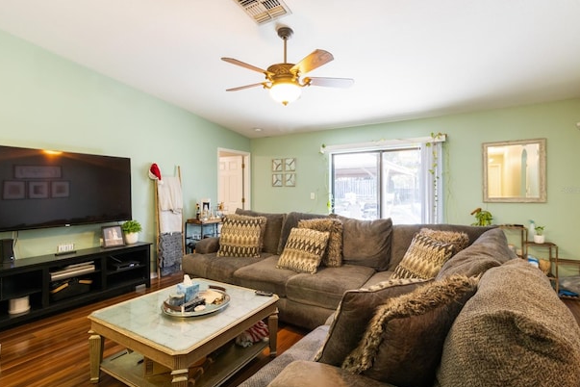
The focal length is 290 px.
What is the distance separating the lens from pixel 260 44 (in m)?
2.68

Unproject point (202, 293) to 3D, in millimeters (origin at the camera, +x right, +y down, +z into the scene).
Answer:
(-647, 734, 2130)

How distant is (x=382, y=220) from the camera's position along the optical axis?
2.96m

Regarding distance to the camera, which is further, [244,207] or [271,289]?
[244,207]

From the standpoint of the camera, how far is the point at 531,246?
146 inches

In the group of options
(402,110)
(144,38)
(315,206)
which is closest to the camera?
(144,38)

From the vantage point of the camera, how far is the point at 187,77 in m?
3.52

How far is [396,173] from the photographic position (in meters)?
4.69

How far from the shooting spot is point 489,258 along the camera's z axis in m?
1.38

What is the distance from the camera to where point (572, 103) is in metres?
3.47

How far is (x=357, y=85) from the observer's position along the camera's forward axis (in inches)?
134

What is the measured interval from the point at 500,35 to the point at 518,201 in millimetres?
2354

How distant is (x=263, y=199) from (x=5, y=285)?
3921 mm

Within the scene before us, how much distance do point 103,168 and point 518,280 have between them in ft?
13.0

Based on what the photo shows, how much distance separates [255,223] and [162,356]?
200 cm

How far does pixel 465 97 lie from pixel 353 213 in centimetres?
238

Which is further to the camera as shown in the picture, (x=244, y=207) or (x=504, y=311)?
(x=244, y=207)

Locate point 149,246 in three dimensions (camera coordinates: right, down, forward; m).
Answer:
(-1.84, 0.70, 3.76)

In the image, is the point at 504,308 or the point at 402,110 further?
the point at 402,110

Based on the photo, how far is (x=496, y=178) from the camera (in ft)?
12.8

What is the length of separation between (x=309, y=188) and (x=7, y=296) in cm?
416

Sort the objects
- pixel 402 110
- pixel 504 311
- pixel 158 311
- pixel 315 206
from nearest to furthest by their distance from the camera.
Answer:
pixel 504 311 → pixel 158 311 → pixel 402 110 → pixel 315 206

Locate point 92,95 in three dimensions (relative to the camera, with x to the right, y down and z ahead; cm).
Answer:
(-242, -120, 350)
